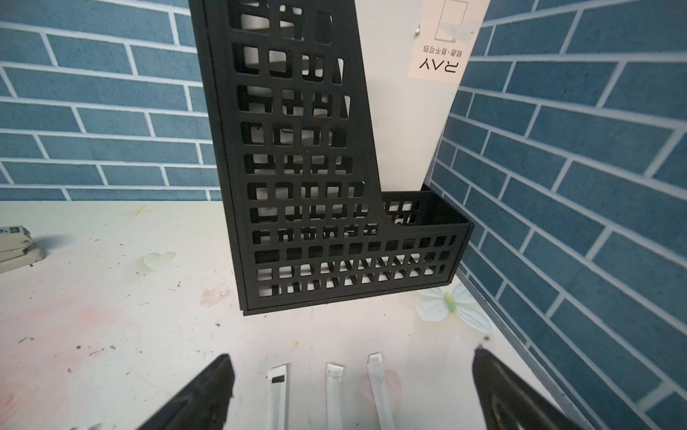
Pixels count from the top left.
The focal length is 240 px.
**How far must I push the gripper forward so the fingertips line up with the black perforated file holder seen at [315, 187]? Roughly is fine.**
15 centimetres

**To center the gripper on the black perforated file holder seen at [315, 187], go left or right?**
left

